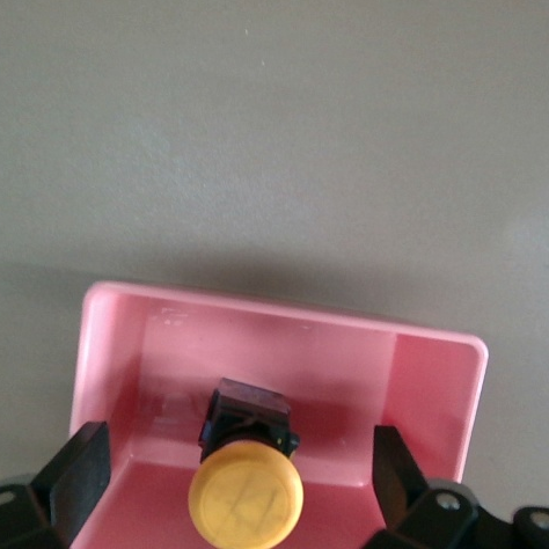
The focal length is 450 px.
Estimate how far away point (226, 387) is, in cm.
21.4
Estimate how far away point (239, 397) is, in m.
0.207
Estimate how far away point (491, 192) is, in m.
0.230
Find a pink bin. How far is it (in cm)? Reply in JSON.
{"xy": [158, 345], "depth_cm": 22.3}
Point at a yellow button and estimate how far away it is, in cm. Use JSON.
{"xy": [247, 488], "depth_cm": 14.9}
